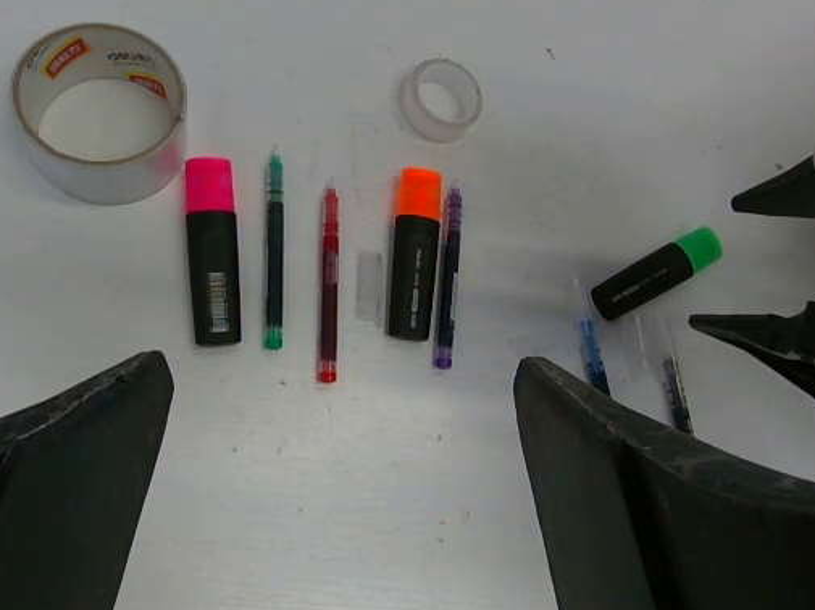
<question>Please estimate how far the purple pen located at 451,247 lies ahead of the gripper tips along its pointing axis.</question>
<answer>187 millimeters.</answer>
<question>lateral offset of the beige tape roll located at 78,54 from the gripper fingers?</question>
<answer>Left 149 millimeters.</answer>
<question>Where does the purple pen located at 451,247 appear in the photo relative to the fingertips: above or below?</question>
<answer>Above.</answer>
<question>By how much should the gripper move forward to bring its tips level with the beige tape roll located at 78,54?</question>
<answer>233 millimeters.</answer>
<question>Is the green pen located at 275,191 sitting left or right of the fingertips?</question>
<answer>Left.</answer>
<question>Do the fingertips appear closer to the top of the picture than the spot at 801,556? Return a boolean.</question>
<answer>True.</answer>
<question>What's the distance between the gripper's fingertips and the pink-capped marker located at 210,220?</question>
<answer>216 millimeters.</answer>
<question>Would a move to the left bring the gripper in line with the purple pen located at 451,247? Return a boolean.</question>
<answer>False</answer>
